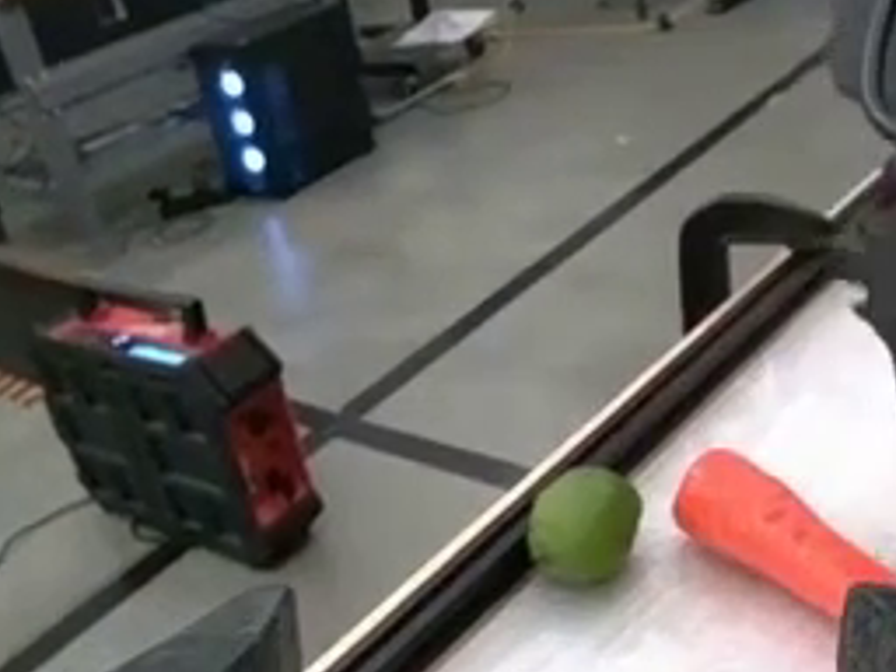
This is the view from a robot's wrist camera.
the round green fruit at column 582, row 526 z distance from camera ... 0.476 m
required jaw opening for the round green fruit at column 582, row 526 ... 0.046 m
